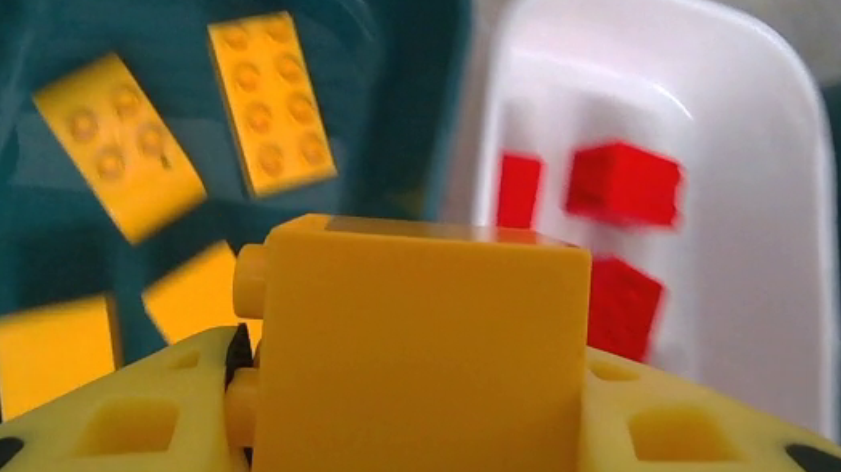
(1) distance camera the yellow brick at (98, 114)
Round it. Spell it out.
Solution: Twenty-two centimetres
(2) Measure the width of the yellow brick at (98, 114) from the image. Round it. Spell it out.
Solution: Three centimetres
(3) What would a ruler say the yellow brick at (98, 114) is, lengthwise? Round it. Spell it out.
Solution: Six centimetres
